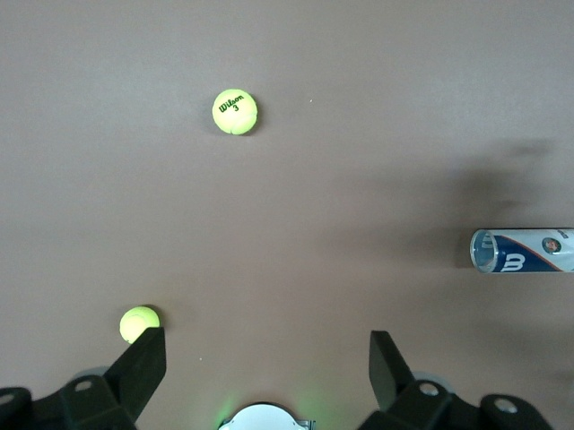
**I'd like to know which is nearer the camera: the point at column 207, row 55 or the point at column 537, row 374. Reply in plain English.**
The point at column 207, row 55 is closer.

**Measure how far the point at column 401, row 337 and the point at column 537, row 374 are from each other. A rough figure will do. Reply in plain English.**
Close to 29 cm.

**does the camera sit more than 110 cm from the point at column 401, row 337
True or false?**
False.

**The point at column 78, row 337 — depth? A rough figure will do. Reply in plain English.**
I'd estimate 67 cm.

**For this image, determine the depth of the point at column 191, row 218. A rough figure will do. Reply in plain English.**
61 cm.

